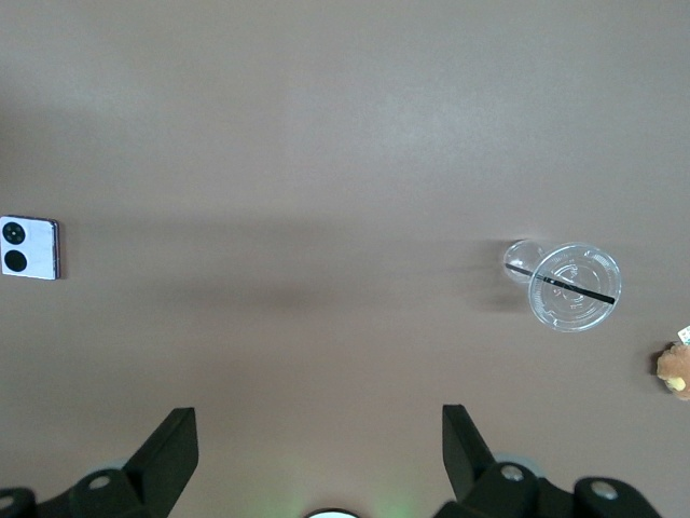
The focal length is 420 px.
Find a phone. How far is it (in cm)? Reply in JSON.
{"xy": [29, 243], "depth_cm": 57.9}
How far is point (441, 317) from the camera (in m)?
0.601
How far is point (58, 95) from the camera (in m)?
0.551
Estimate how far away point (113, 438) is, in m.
0.660
